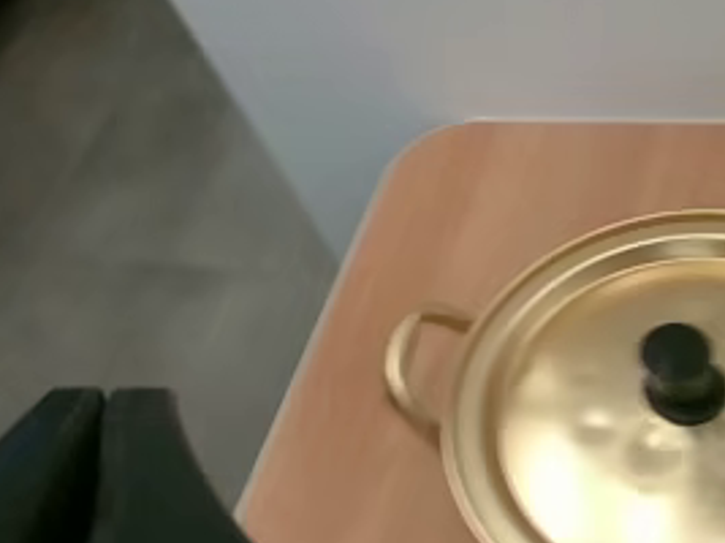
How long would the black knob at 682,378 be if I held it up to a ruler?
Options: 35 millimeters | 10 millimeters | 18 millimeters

35 millimeters

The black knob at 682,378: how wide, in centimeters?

2.4 centimeters.

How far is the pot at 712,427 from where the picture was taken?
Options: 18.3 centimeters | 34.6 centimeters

34.6 centimeters

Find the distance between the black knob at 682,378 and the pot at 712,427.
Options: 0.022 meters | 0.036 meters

0.022 meters

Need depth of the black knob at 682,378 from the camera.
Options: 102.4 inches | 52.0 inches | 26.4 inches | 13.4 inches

13.4 inches

